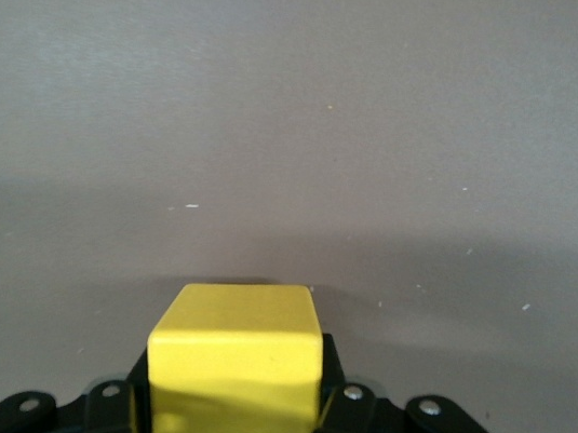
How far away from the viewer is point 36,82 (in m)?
0.174

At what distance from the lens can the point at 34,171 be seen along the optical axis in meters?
0.179

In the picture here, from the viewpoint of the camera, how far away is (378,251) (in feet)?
0.599

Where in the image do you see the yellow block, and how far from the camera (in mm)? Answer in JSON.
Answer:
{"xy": [232, 353], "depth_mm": 121}

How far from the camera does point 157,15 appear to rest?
6.69 inches

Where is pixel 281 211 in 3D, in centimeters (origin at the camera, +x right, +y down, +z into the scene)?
(-0.3, -0.2, 18.1)

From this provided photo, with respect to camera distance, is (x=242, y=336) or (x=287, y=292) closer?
(x=242, y=336)

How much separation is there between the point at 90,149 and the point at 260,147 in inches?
2.93

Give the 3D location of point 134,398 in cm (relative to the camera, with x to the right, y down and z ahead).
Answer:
(-4.4, 5.2, 11.9)

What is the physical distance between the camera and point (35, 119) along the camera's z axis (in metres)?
0.176

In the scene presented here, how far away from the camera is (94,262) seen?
0.604ft

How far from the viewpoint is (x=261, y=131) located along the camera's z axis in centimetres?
17.6

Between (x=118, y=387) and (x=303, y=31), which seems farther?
(x=303, y=31)

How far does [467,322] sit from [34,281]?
195 millimetres

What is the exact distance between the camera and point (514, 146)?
0.579 ft

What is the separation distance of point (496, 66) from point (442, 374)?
5.29 inches

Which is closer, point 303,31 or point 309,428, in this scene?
point 309,428

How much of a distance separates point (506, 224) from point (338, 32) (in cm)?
10.7
